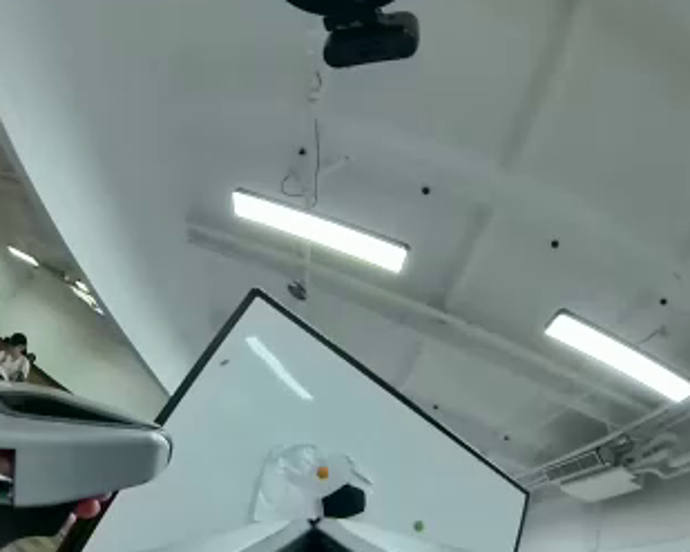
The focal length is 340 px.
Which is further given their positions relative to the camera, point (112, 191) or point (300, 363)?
point (112, 191)

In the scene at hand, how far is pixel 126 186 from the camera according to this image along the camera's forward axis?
120.38 inches

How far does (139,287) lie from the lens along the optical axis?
389.0 centimetres

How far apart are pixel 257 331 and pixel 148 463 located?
684 mm

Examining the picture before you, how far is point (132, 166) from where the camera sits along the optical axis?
3.02 meters

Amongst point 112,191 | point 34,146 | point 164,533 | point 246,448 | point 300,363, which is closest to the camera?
point 164,533

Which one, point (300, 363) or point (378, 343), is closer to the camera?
point (300, 363)

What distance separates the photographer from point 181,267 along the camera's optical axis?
4.28 metres

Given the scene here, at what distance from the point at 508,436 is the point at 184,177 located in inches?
198.01

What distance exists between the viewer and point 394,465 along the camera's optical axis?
79.4 cm

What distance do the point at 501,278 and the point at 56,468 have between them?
10.354ft

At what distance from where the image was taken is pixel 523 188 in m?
2.37

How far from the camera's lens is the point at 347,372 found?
0.87 metres

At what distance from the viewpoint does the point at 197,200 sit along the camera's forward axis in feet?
11.56

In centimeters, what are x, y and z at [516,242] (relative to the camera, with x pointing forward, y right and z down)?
(262.8, 137.4, -30.4)

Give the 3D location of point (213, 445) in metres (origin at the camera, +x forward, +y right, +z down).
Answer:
(0.604, -0.275, 0.346)

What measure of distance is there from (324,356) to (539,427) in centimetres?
399.9

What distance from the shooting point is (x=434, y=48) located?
2038 mm

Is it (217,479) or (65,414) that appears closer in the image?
(65,414)

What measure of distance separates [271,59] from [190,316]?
369.9cm

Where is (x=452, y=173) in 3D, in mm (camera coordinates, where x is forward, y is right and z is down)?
(2519, 795, -780)

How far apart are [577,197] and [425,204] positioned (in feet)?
3.72

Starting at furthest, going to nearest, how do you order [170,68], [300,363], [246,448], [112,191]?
[112,191]
[170,68]
[300,363]
[246,448]
